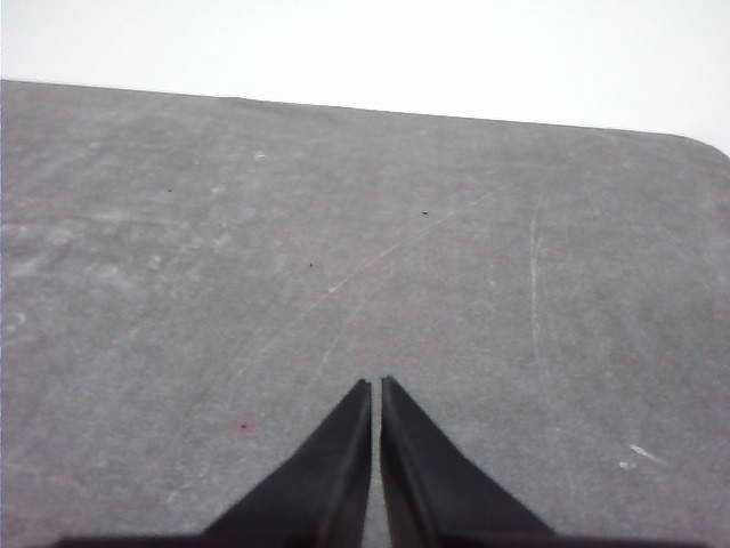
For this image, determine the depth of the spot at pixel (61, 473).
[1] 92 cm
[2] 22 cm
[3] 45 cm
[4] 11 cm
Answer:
[2]
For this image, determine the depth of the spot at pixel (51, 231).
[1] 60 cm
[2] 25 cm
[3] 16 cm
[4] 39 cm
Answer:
[4]
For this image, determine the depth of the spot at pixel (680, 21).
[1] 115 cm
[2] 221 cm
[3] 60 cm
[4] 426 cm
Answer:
[3]
